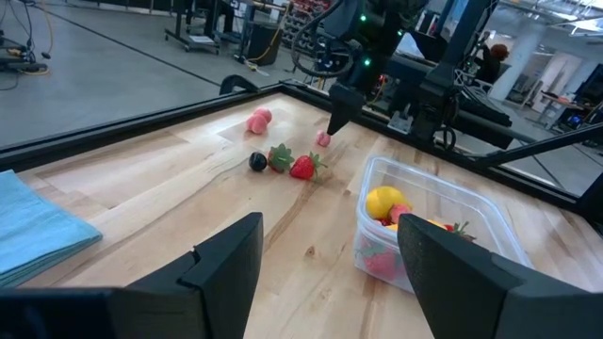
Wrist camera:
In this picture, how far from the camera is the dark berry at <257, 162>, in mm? 434 millimeters, roughly.
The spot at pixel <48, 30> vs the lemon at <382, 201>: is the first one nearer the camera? nope
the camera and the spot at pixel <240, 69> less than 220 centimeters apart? nope
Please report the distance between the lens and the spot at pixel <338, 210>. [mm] It's 417 millimeters away.
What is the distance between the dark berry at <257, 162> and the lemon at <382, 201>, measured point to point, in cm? Looks like 18.0 centimeters.
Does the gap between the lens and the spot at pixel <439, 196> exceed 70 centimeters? nope
